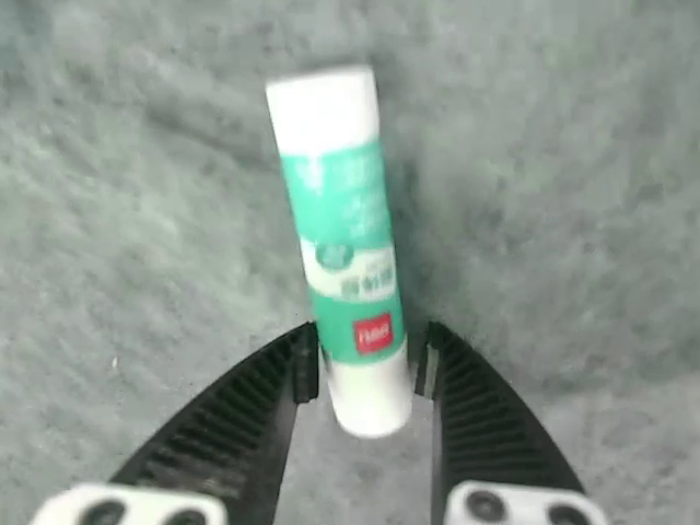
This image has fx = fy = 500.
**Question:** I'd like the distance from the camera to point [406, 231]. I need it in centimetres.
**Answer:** 11.5

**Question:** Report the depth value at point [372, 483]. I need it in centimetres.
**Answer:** 15.6

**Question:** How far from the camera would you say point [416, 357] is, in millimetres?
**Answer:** 130

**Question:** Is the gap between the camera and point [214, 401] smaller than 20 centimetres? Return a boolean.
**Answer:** true

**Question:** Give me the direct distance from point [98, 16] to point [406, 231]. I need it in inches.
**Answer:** 3.0

